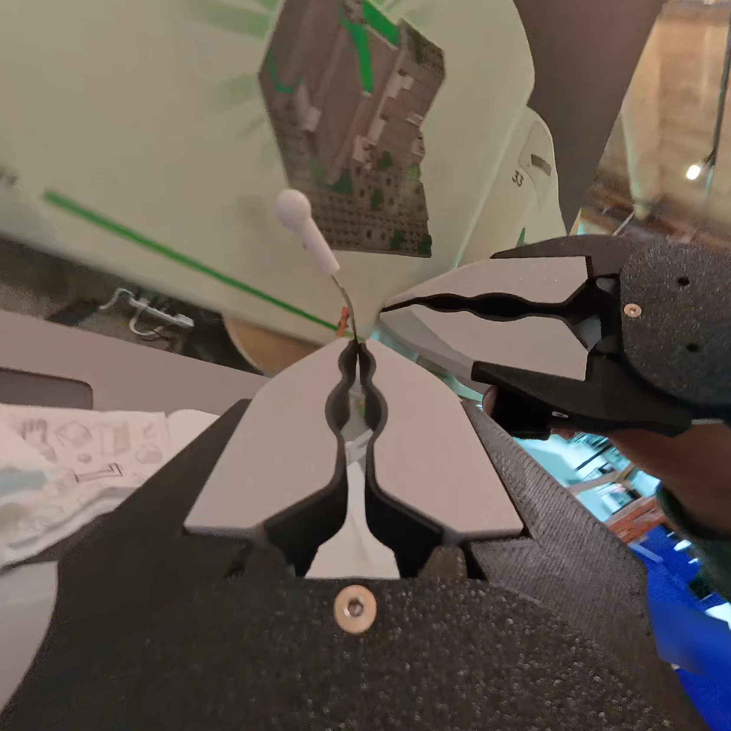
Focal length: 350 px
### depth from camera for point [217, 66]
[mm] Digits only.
101

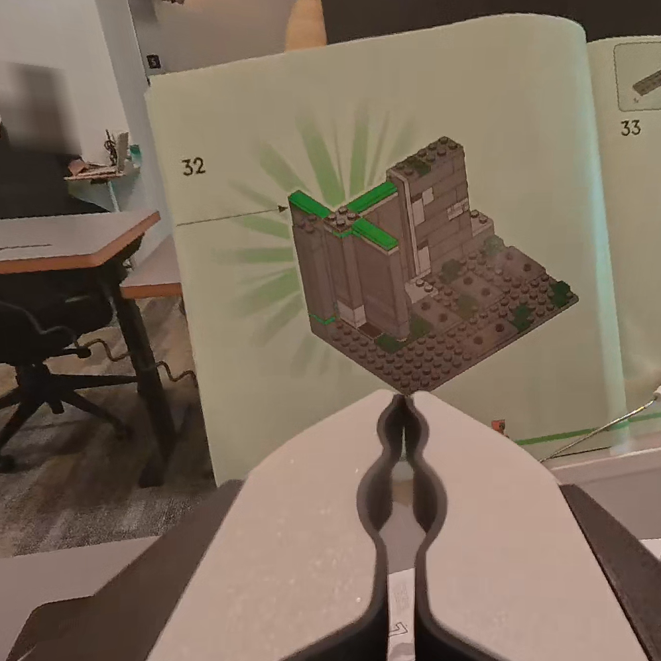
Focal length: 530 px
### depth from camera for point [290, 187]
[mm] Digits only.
239

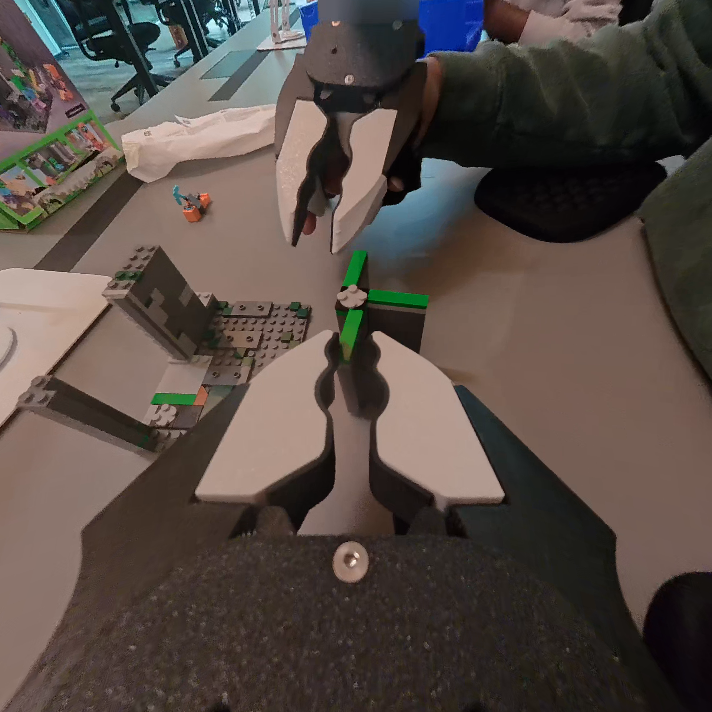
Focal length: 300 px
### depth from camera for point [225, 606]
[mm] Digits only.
44

